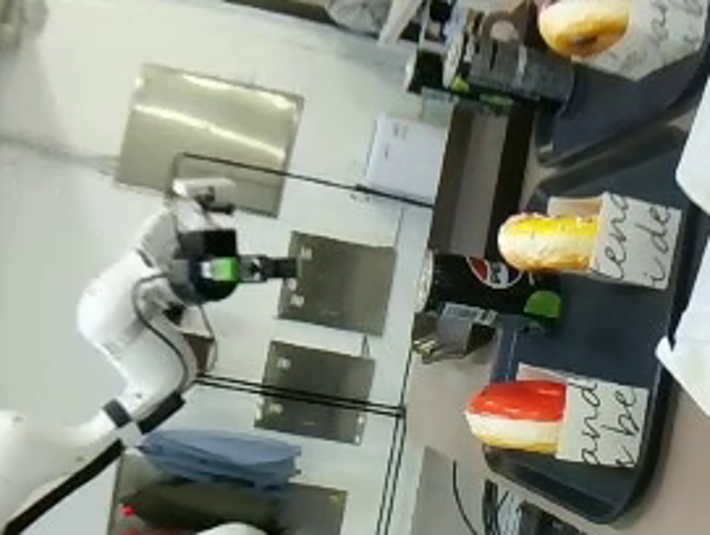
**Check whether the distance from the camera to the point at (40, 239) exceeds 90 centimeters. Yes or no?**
Yes

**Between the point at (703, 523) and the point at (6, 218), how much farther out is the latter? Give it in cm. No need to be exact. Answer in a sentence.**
From the viewpoint, the point at (6, 218) is farther than the point at (703, 523) by approximately 158 centimeters.

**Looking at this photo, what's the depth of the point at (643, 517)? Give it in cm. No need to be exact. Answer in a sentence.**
Measured from the camera, the point at (643, 517) is 48 centimeters away.

